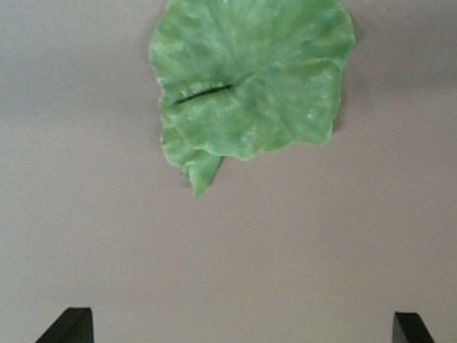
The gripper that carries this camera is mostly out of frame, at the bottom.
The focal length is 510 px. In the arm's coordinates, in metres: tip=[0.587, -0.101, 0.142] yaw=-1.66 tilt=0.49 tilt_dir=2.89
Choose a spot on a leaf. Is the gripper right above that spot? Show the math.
Leaf: at (250, 47)
Going straight down, the gripper lands at: (278, 116)
Gap right in the image ≈ -0.014 m
Gap up in the image ≈ 0.041 m
Image right, in the arm's axes = (cos(yaw), sin(yaw)) = (cos(-1.66), sin(-1.66)) = (-0.089, -0.996)
Image up, in the arm's axes = (-sin(yaw), cos(yaw)) = (0.996, -0.089)
Move = gap right · image right + gap up · image up = -0.014 · (-0.089, -0.996) + 0.041 · (0.996, -0.089) = (0.042, 0.010) m
Goal = tip + move = (0.587, -0.101) + (0.042, 0.010) = (0.629, -0.091) m
Length of the move = √(0.042² + 0.010²) = 0.043 m
Lined up (within 0.02 m)? 0.043 ≥ 0.02, so no
